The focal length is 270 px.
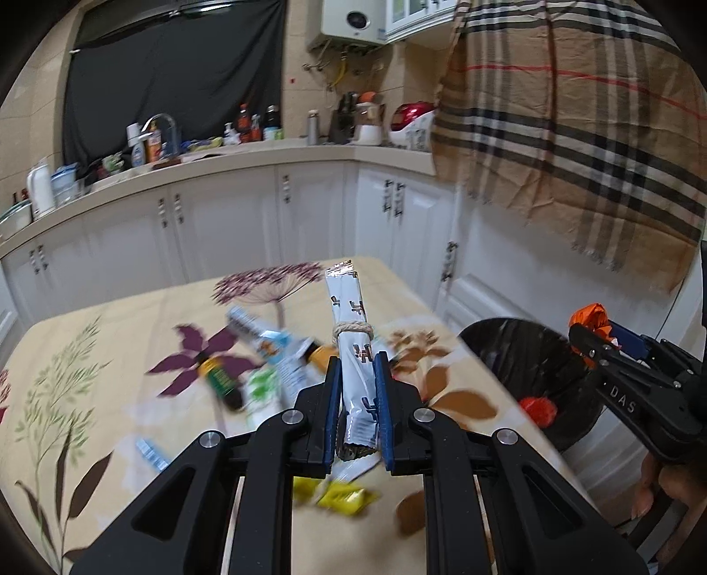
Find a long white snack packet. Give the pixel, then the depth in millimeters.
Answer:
[350, 336], 126 millimeters

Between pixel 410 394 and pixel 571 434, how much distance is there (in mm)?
418

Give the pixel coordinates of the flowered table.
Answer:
(87,353)

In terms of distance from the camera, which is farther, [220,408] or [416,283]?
[416,283]

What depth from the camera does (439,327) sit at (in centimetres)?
30.1

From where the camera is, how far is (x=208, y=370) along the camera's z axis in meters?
0.211

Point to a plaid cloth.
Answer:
[575,132]

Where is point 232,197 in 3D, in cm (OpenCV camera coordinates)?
(-48.4, -38.7, 92.1)

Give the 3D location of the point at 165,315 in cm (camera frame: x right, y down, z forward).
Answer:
(-26.4, 2.6, 30.3)

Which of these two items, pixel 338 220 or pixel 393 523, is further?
pixel 338 220

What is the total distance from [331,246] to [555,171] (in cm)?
101.5

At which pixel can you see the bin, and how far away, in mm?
(521, 357), 434 mm

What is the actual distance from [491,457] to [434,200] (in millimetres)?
761

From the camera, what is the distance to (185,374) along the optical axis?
8.89 inches

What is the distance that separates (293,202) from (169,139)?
88.5cm

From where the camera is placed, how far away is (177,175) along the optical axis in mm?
757

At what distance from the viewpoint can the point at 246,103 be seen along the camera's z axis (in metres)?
1.170

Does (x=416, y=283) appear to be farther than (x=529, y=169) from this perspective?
Yes

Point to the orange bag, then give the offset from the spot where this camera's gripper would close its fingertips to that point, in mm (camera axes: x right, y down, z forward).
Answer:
(589, 316), offset (186, -19, 26)

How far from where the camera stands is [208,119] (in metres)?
1.120

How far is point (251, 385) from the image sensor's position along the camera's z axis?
0.200 meters

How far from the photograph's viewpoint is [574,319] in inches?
6.56
